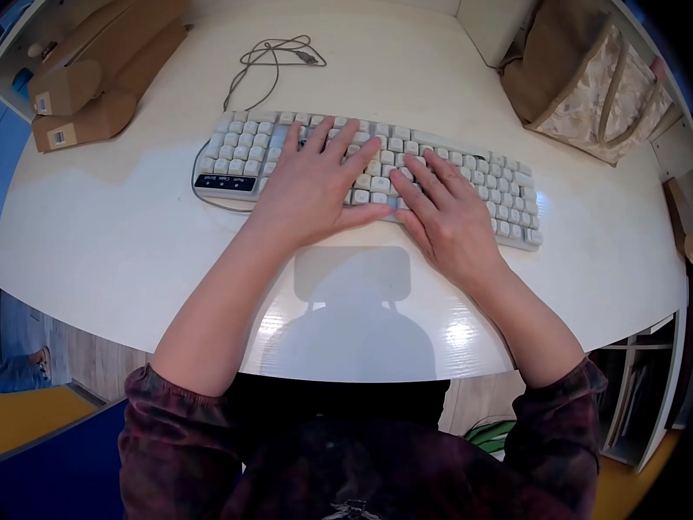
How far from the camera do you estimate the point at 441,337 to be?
0.267m

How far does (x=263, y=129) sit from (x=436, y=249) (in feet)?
0.761

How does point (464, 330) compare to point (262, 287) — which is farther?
point (464, 330)

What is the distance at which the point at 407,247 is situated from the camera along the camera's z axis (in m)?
0.283

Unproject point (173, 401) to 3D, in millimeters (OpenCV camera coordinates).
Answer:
(-146, 126, 171)

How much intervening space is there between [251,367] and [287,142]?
24.1 centimetres

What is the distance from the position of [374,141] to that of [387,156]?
23 mm

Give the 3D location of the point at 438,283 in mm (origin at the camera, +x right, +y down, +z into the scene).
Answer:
(100, 25, 276)

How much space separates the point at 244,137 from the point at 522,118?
1.407ft

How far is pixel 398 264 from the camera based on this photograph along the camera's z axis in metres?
0.278

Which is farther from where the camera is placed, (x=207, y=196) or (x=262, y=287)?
(x=207, y=196)

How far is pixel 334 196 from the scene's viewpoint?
23.9cm

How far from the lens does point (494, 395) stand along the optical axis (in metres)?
0.956

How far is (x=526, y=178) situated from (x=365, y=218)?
23.9cm

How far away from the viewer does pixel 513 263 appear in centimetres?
29.9

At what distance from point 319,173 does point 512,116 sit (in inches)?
14.02

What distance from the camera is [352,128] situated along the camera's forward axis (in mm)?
270

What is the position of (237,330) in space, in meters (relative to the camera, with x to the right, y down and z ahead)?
(-0.097, 0.064, 0.220)

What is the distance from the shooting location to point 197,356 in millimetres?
195

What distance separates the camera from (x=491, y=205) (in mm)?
277
